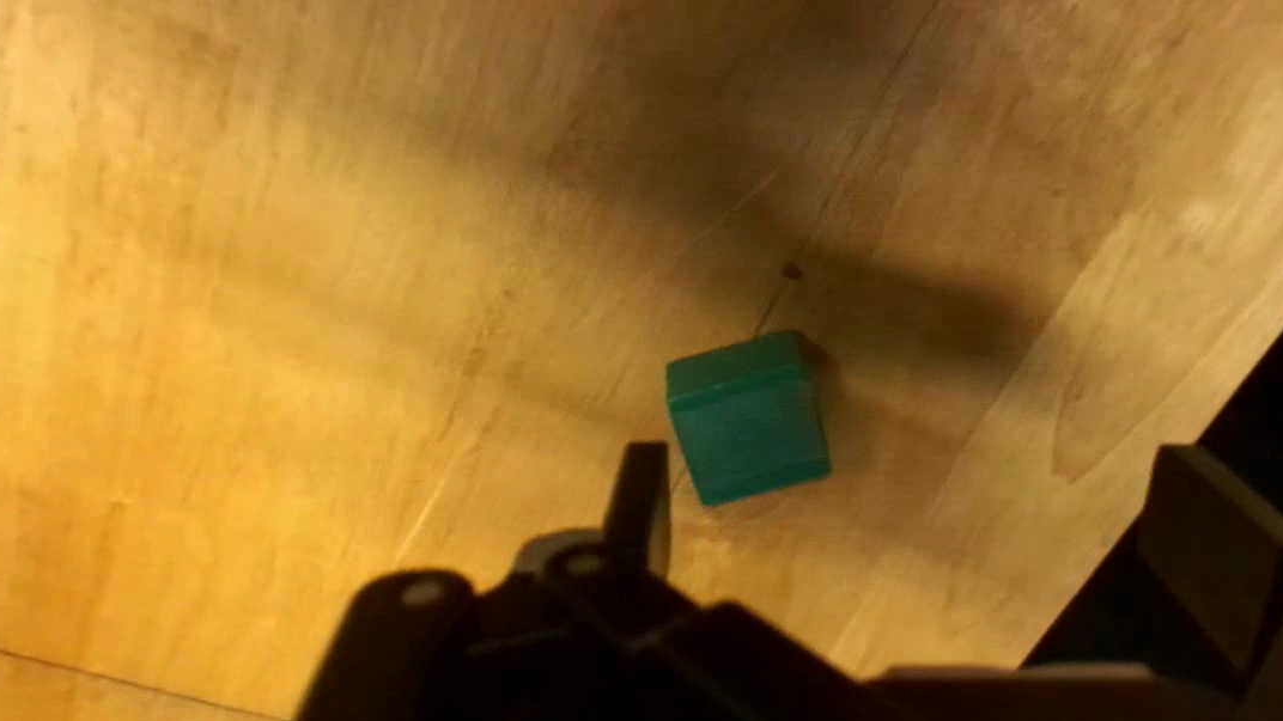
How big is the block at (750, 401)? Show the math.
Real size ≈ 4.7 cm
Edge pixels: (735, 343), (775, 491)
Apparent size = √((775 − 735)² + (491 − 343)²) = 153 px
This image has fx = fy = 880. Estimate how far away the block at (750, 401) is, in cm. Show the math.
Depth = focal length × real size ÷ apparent size = 880 × 4.7 ÷ 153 = 27.0 cm
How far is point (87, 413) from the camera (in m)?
0.27
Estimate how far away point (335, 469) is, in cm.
28.7
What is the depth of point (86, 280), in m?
0.26
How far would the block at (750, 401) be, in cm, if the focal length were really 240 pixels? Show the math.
Depth = focal length × real size ÷ apparent size = 240 × 4.7 ÷ 153 = 7.4 cm
